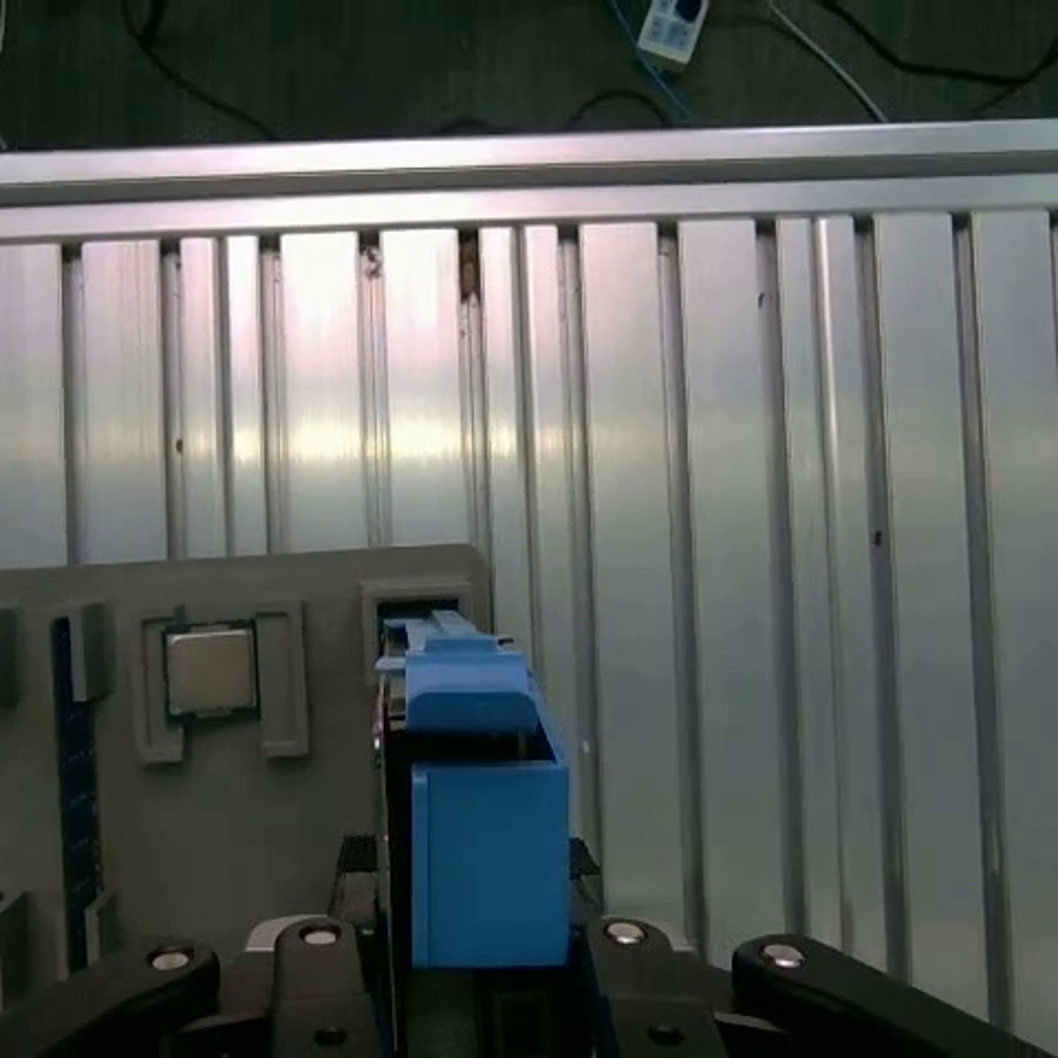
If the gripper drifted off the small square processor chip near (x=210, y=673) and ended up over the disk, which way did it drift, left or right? Right.
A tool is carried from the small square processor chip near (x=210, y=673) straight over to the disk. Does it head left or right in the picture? Right.
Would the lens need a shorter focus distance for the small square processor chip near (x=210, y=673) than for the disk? No.
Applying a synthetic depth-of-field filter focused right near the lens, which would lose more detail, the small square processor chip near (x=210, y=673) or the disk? The small square processor chip.
